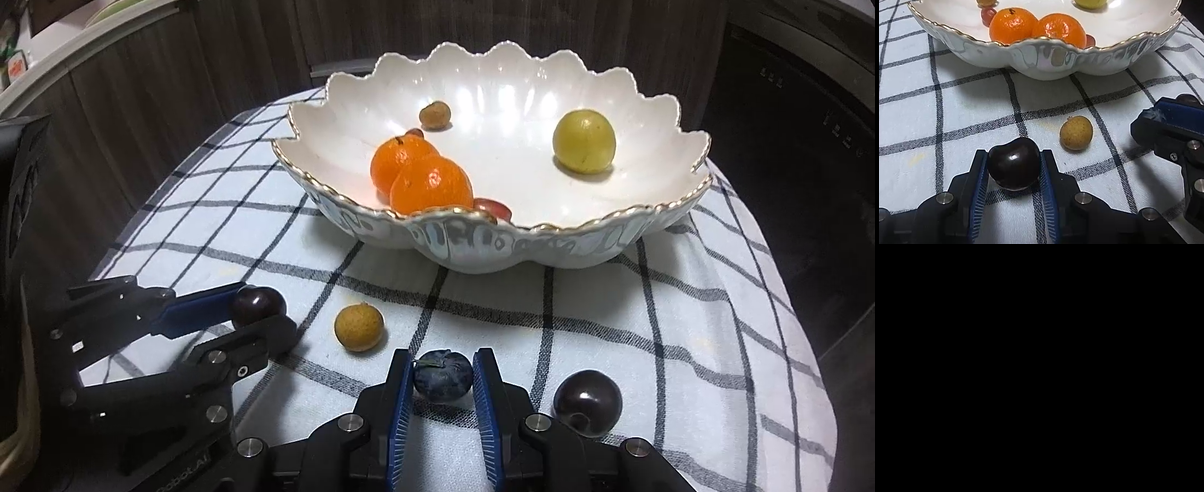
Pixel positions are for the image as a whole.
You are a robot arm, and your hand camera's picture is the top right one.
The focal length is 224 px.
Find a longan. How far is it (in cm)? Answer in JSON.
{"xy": [1076, 133], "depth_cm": 13.8}
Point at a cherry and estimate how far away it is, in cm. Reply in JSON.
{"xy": [1013, 169], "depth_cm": 10.7}
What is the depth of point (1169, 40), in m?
0.22
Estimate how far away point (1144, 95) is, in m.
0.18
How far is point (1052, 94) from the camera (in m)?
0.18
